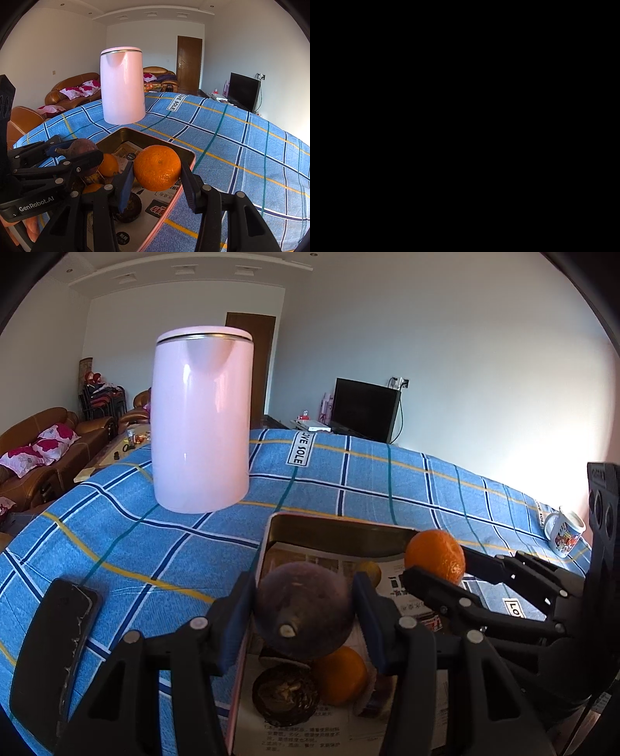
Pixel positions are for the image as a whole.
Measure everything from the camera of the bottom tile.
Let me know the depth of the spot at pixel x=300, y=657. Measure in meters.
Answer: Depth: 0.092 m.
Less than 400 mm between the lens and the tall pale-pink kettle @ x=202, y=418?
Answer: Yes
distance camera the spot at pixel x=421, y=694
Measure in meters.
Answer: Maybe 0.043 m.
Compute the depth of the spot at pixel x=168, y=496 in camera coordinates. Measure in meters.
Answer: 0.255 m, roughly.
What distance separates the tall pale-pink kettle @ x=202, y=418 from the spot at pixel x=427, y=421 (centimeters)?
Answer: About 159.4 cm.
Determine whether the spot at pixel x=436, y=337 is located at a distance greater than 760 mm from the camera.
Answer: Yes
